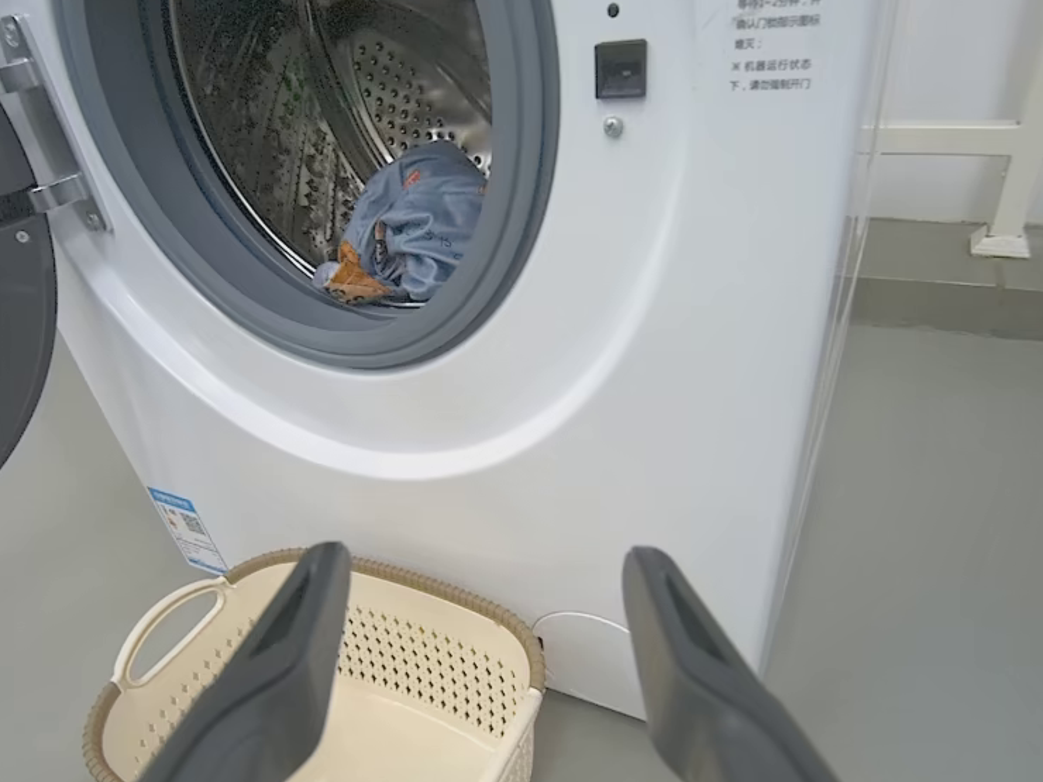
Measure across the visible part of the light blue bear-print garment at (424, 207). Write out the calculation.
Real size ≈ 11.2 cm
Edge pixels: (374, 275), (464, 154)
Apparent size = √((464 − 374)² + (275 − 154)²) = 151 px
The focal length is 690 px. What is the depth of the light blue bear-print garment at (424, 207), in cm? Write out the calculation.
Depth = focal length × real size ÷ apparent size = 690 × 11.2 ÷ 151 = 51.2 cm
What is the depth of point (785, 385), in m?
0.30
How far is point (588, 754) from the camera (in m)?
0.49
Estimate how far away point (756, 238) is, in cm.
27.2
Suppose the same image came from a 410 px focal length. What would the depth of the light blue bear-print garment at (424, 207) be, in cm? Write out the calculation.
Depth = focal length × real size ÷ apparent size = 410 × 11.2 ÷ 151 = 30.4 cm
